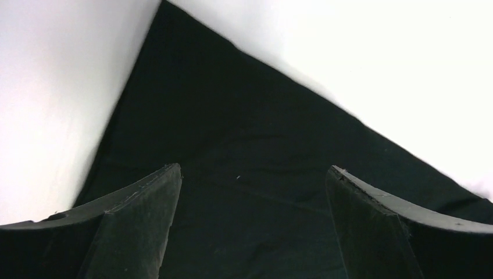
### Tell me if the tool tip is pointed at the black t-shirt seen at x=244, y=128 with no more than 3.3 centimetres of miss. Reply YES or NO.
NO

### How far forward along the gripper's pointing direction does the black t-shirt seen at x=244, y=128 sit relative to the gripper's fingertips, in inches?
3.3 inches

